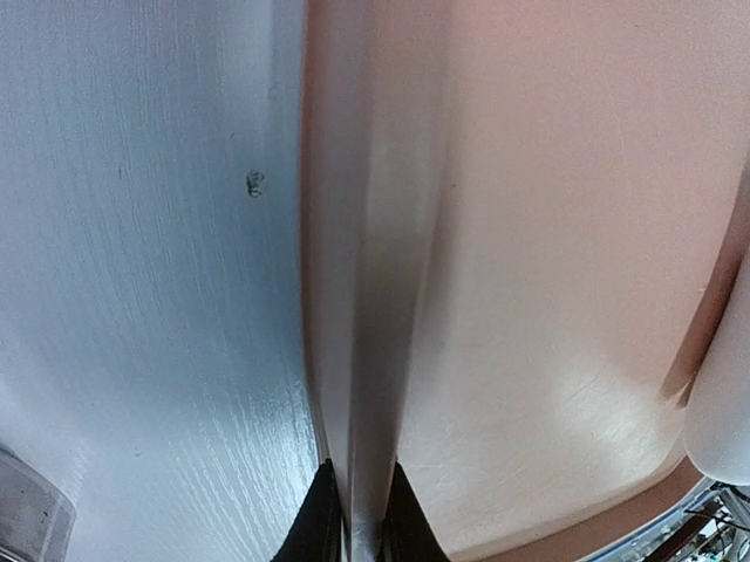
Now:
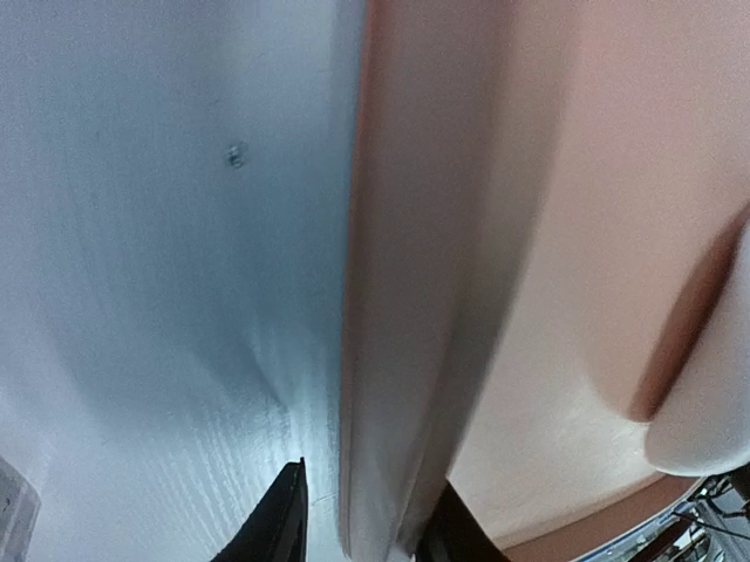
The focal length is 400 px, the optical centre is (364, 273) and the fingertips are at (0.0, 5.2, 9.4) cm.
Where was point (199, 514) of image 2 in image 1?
[231, 518]
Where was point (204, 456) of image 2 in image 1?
[234, 463]
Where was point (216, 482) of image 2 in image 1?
[246, 488]
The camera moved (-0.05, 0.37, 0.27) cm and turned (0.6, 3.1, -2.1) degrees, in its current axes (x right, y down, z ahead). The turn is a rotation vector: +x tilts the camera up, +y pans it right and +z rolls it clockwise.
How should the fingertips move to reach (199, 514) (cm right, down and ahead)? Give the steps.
Same point in image 1: (231, 518)
Lens distortion: too large to triangulate
Estimated depth ≈ 11.5 cm
Right of the camera ≈ -5.8 cm
Down from the camera ≈ 8.5 cm
From the fingertips = (right, down, depth) − fingertips = (-5.8, 8.5, 11.5) − (0.0, 5.2, 9.4) = (-5.8, 3.3, 2.1) cm
Would closing now pinch that exact spot? no
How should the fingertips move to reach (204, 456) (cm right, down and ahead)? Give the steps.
Same point in image 1: (234, 463)
Lens distortion: too large to triangulate
Estimated depth ≈ 9.8 cm
Right of the camera ≈ -4.5 cm
Down from the camera ≈ 5.1 cm
From the fingertips = (right, down, depth) − fingertips = (-4.5, 5.1, 9.8) − (0.0, 5.2, 9.4) = (-4.5, -0.1, 0.4) cm
Would closing now pinch that exact spot? maybe
